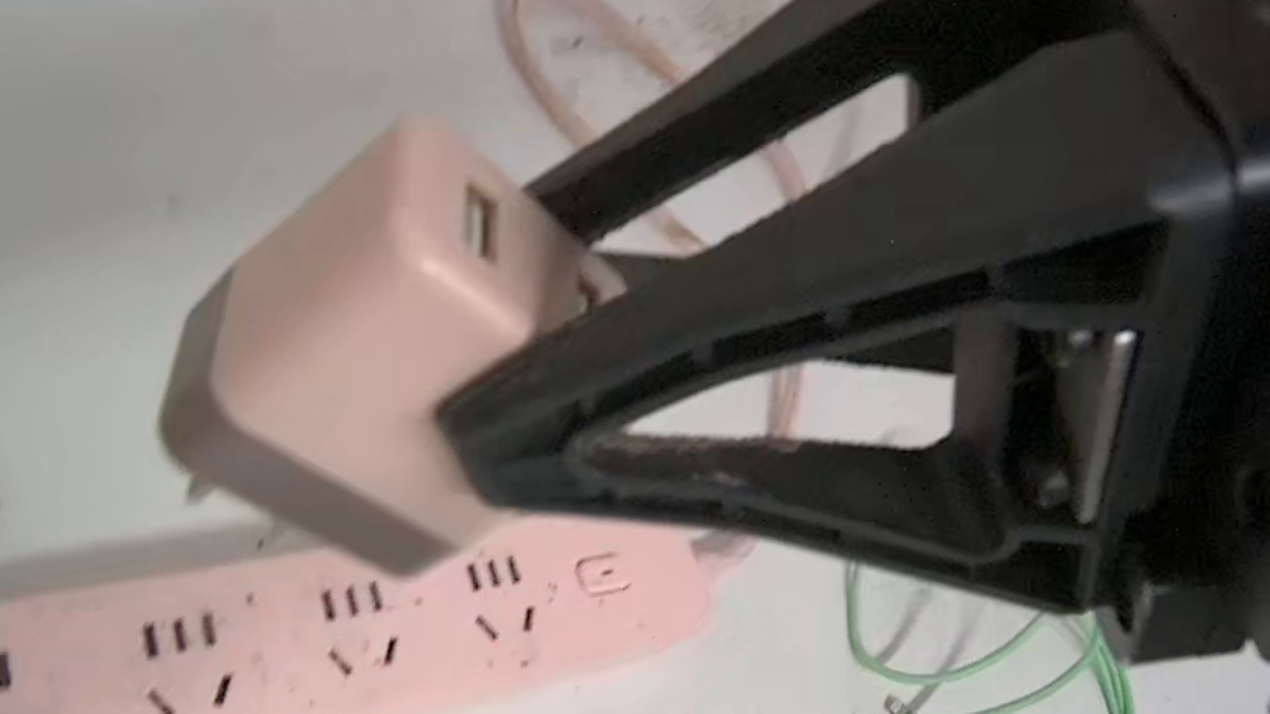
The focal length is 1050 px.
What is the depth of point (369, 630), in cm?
27.9
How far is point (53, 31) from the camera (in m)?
0.339
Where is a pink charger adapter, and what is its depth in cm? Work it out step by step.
Location: (422, 265)
Opposite edges: (291, 520), (480, 154)
Size in the image = sqrt((480 - 291)^2 + (520 - 154)^2) = 412 px
Physical size ≈ 4.9 cm
Distance = focal length * physical size / size in the image = 1050 * 4.9 / 412 = 12.5 cm
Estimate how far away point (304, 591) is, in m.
0.275
